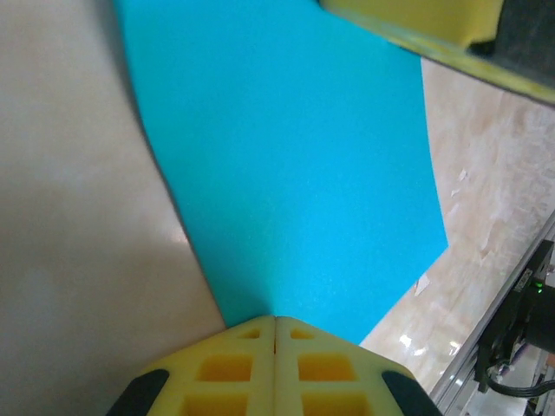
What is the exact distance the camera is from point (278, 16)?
0.237 feet

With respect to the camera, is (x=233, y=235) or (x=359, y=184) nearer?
(x=233, y=235)

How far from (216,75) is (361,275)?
0.278 ft

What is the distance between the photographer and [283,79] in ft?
0.25

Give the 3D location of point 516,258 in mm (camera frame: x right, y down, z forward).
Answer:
(225, 44, 310)

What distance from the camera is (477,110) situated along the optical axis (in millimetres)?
161

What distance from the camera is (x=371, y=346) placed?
0.467 feet

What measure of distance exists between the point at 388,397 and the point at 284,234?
0.146ft

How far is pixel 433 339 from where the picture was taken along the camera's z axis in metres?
0.20

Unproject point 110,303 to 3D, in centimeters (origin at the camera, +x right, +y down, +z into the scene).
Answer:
(-3.0, 1.7, 6.3)

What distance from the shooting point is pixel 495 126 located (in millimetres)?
184

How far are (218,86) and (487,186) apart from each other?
0.19 meters

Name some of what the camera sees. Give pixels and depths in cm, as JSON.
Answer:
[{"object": "metal frame rail", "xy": [470, 356], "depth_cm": 27.4}]

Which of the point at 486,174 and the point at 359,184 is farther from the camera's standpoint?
the point at 486,174

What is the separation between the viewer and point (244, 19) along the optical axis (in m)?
0.07

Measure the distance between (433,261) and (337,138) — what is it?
0.335ft

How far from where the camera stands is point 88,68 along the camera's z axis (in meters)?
0.05

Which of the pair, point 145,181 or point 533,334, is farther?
point 533,334
